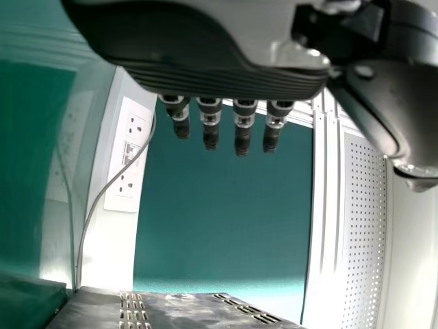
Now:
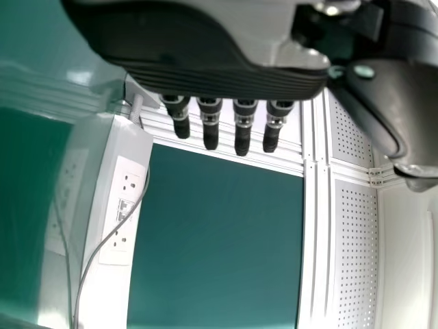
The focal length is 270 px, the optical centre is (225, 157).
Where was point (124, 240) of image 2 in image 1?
[130, 185]
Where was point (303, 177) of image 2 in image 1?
[312, 128]
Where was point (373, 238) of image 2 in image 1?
[381, 194]
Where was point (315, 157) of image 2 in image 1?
[324, 109]
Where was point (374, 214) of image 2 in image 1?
[382, 171]
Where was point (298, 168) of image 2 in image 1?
[307, 119]
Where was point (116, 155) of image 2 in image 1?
[121, 97]
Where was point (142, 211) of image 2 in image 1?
[149, 157]
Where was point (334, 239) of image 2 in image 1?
[343, 193]
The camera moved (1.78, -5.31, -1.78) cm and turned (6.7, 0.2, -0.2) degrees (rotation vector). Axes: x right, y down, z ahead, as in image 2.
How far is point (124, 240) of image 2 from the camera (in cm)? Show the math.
In image 1: (130, 185)
Lens distortion: too large to triangulate
Depth by eye ~ 48.3 cm
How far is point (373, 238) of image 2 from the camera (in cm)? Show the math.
In image 1: (381, 194)
Lens distortion: too large to triangulate
Depth by eye ~ 80.7 cm
